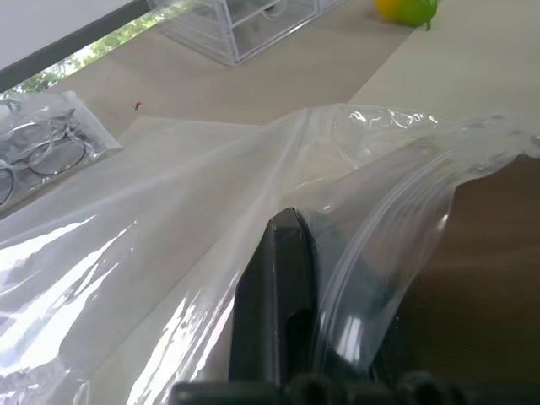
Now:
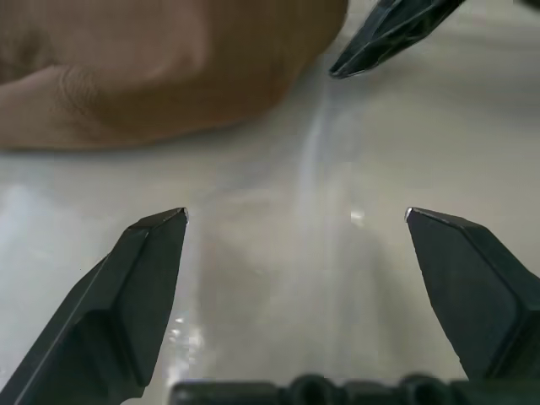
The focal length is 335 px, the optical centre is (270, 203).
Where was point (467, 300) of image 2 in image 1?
on the gripper
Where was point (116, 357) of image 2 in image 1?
on the gripper
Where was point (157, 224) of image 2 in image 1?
on the gripper
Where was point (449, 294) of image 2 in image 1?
on the gripper
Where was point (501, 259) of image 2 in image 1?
on the gripper
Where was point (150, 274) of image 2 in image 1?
on the gripper
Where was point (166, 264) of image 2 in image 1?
on the gripper
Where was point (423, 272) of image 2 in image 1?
on the gripper
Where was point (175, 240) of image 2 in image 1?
on the gripper
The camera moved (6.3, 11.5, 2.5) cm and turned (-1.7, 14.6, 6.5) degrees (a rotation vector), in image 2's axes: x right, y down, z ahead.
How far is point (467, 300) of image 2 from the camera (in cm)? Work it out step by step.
Match in image 1: it moves with the camera, so can't triangulate
Depth by eye ≈ 7.3 cm
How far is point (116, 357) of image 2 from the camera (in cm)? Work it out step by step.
Match in image 1: it moves with the camera, so can't triangulate
Depth by eye ≈ 6.3 cm
